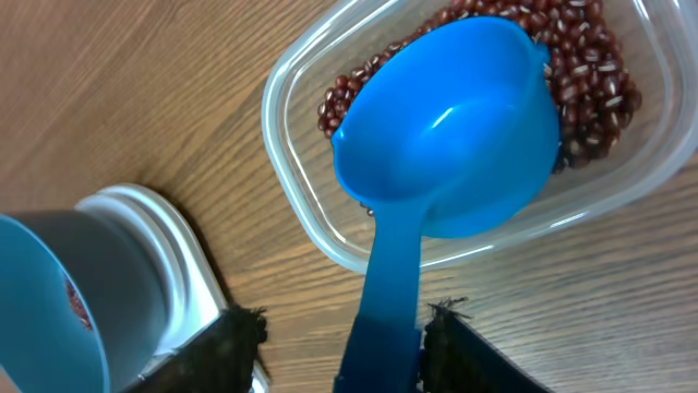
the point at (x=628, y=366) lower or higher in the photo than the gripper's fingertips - Lower
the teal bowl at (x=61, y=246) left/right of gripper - Left
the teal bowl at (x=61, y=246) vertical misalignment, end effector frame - 2.0 inches down
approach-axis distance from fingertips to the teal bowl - 4.5 inches
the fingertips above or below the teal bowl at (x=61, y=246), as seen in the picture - Below
